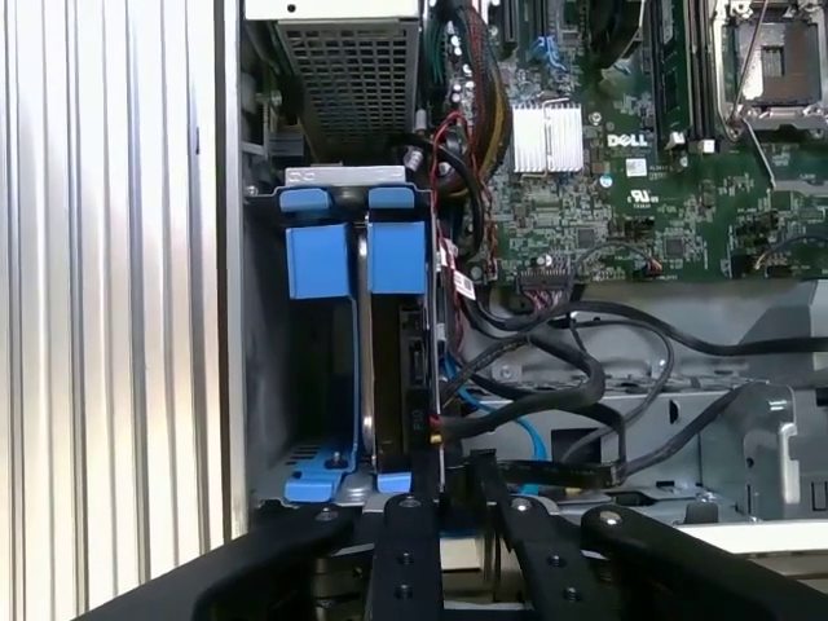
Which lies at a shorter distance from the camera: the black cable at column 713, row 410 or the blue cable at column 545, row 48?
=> the black cable
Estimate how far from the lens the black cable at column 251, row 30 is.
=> about 185 millimeters
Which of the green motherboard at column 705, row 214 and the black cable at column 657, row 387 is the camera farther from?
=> the green motherboard
